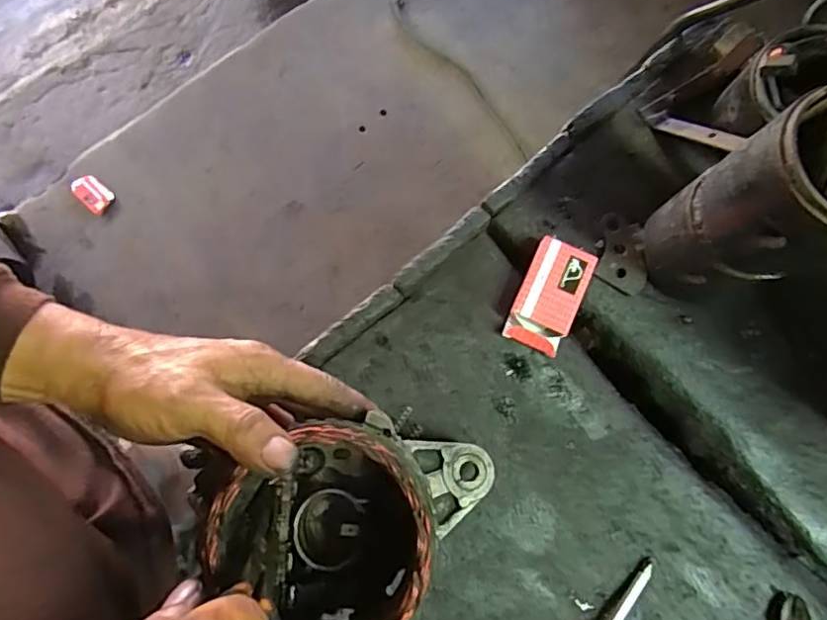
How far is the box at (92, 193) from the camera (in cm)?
131.0
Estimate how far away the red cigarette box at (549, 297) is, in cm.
41.7
